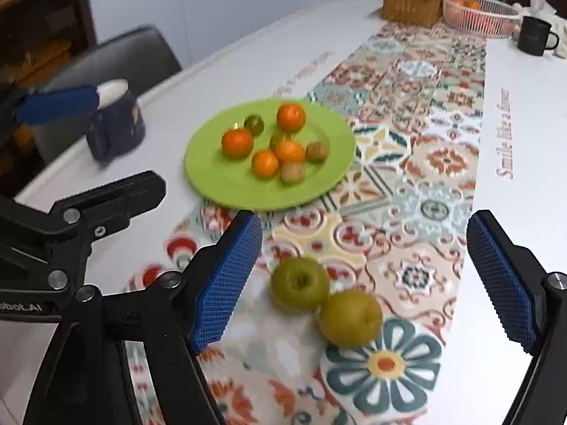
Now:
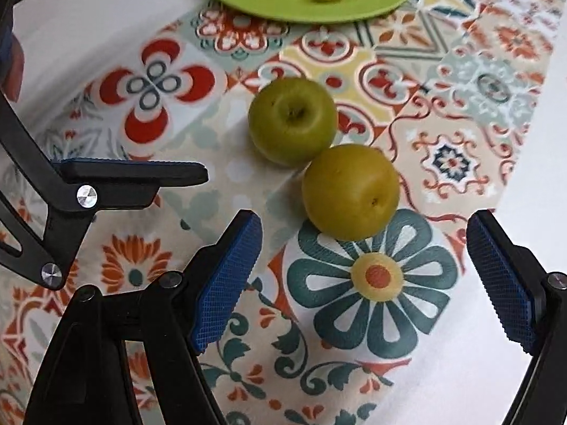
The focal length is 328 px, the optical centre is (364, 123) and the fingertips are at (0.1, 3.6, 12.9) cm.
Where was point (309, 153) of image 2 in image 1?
[317, 301]
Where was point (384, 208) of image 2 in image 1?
[374, 323]
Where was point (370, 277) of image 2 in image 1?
[381, 366]
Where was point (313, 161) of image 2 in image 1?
[321, 305]
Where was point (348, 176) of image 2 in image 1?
[346, 308]
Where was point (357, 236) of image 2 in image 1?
[364, 343]
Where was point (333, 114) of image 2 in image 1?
[324, 273]
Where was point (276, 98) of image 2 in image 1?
[286, 275]
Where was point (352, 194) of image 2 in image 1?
[351, 318]
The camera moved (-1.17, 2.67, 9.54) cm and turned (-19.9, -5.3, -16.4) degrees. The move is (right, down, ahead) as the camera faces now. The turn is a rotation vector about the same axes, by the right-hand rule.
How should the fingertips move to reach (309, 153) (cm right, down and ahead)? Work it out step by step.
Match in image 1: (317, 301)
Lens distortion: too large to triangulate
Depth ≈ 16.4 cm
Right of the camera = (x - centre x) × depth / focal length = (309 - 364) × 16.4 / 328 = -2.7 cm
Down from the camera = (y - centre y) × depth / focal length = (153 - 123) × 16.4 / 328 = 1.5 cm
Offset = (right, down, depth) - fingertips = (-2.7, 1.5, 16.4) - (0.1, 3.6, 12.9) = (-2.8, -2.1, 3.5) cm
Between the fingers? no
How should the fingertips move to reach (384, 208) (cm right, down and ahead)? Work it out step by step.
Match in image 1: (374, 323)
Lens distortion: too large to triangulate
Depth ≈ 14.8 cm
Right of the camera = (x - centre x) × depth / focal length = (384 - 364) × 14.8 / 328 = 0.9 cm
Down from the camera = (y - centre y) × depth / focal length = (208 - 123) × 14.8 / 328 = 3.8 cm
Offset = (right, down, depth) - fingertips = (0.9, 3.8, 14.8) - (0.1, 3.6, 12.9) = (0.8, 0.2, 1.9) cm
Between the fingers? no
